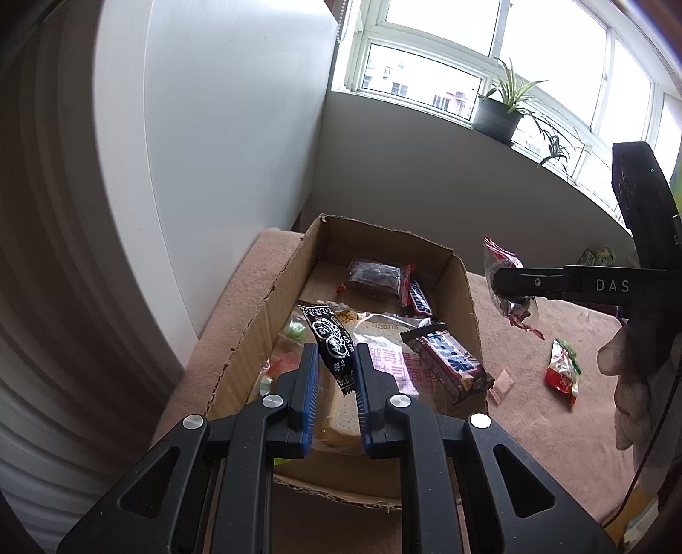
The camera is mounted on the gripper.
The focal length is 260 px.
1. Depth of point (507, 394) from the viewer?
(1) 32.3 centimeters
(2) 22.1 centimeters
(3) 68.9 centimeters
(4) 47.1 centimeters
2
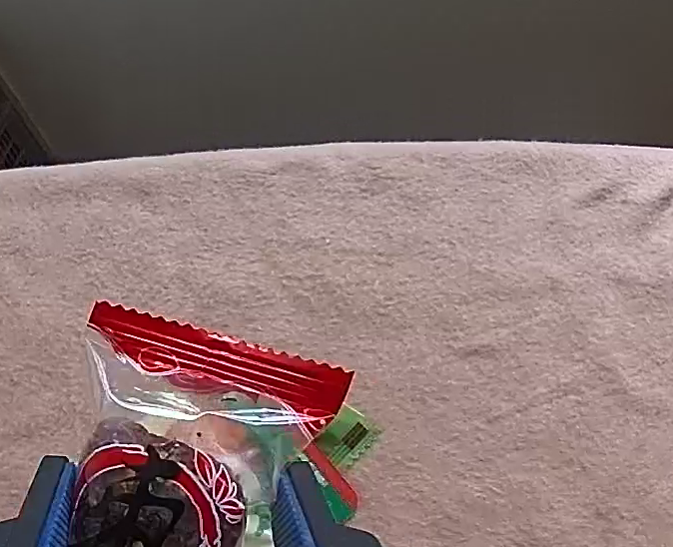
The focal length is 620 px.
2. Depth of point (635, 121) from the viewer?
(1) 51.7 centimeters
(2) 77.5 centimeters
2
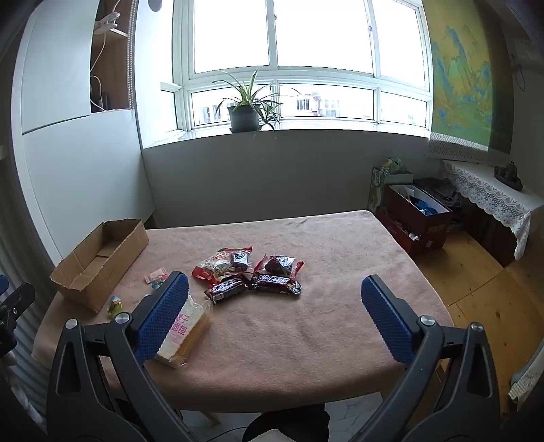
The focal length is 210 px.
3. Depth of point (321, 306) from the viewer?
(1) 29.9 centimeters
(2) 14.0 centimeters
1
